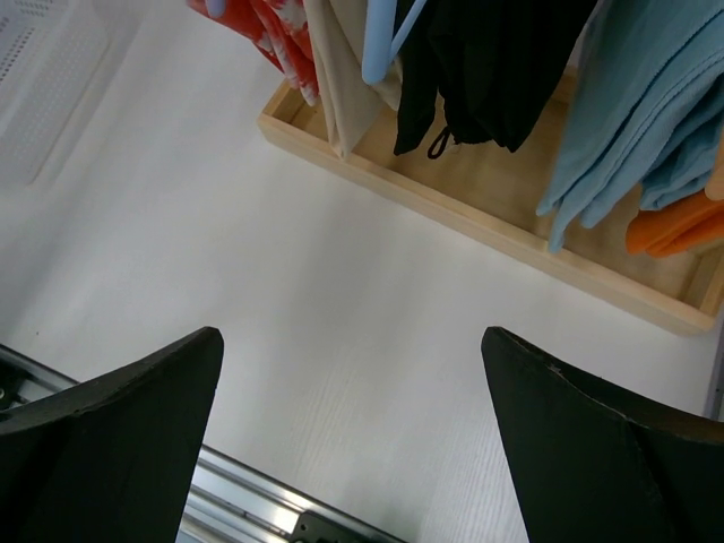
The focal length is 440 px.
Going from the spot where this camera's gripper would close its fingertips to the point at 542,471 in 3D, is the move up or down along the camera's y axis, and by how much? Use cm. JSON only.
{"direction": "down", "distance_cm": 2.6}

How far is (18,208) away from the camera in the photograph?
2.155 feet

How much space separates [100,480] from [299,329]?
1.542 feet

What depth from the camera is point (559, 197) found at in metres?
0.382

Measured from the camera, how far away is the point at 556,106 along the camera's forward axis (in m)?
0.573

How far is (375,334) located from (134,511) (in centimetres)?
44.6

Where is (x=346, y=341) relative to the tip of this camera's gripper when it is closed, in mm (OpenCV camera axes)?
(-15, 59, 386)

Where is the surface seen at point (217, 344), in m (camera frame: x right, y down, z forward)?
(-0.048, 0.023, 0.146)

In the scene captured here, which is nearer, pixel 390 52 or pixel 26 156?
pixel 390 52

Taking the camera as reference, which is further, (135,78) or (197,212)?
(135,78)

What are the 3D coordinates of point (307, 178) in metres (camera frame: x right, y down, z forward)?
(-0.074, -0.132, 0.601)

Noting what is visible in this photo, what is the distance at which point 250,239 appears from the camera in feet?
1.933

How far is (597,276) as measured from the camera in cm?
47.2

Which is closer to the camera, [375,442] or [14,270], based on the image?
[375,442]

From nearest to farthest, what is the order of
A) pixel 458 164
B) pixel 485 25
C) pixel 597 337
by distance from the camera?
pixel 485 25, pixel 597 337, pixel 458 164

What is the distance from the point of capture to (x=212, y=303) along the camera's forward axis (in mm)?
573

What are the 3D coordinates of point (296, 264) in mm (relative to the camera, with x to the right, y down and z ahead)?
(-83, -14, 571)

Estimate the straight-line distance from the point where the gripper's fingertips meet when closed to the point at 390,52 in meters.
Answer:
0.113

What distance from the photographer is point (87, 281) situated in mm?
607

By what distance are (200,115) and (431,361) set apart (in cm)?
48.4

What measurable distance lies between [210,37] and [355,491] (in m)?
0.686

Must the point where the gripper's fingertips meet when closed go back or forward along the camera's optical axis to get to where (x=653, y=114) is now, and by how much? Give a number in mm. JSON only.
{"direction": "forward", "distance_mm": 76}

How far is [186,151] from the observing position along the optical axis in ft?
2.104

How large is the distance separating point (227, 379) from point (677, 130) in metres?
0.499

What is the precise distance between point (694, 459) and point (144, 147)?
0.732 meters

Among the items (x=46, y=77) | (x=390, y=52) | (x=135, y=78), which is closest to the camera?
(x=390, y=52)

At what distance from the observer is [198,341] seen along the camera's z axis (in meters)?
0.128
